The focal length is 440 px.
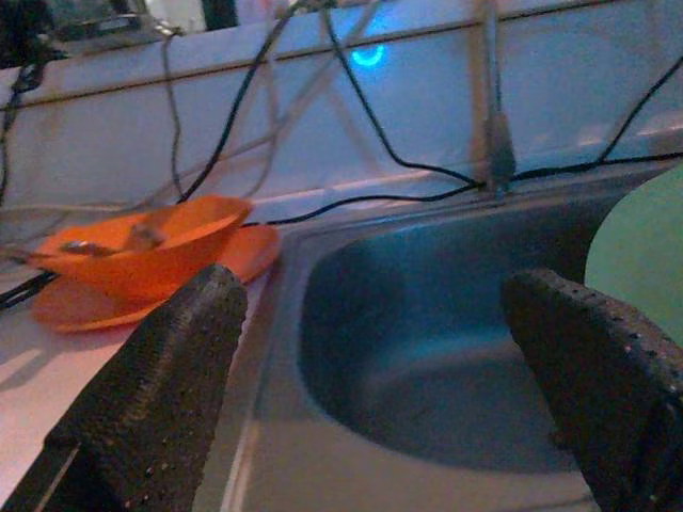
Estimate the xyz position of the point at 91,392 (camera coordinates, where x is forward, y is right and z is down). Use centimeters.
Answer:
(6.2, -3.7, 1.9)

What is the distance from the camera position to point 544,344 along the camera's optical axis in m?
0.089

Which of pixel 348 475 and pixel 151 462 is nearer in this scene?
pixel 151 462

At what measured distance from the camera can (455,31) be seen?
0.482 m

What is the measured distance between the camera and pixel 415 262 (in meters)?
0.485

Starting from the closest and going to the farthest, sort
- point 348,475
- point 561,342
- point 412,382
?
1. point 561,342
2. point 348,475
3. point 412,382

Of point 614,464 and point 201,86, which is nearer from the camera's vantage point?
point 614,464

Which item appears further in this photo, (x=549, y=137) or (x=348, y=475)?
(x=549, y=137)

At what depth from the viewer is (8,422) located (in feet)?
0.814

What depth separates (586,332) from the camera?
0.247 ft

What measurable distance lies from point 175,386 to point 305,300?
29.1 cm

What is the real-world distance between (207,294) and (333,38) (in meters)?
0.458

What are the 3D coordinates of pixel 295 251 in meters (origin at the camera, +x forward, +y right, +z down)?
(0.453, -0.053, -0.011)

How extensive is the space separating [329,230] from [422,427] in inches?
8.94

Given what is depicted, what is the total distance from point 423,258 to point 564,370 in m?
0.406

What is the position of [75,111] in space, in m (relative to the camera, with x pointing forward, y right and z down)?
(0.507, -0.321, -0.179)

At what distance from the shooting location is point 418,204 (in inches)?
21.09

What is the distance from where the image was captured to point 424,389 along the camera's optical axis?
45.8cm

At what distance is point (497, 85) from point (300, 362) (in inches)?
15.13

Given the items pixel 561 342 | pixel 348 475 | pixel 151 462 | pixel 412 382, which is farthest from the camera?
pixel 412 382

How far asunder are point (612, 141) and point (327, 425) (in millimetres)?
547

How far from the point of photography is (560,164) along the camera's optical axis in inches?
22.05

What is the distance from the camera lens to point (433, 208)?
50.9 centimetres
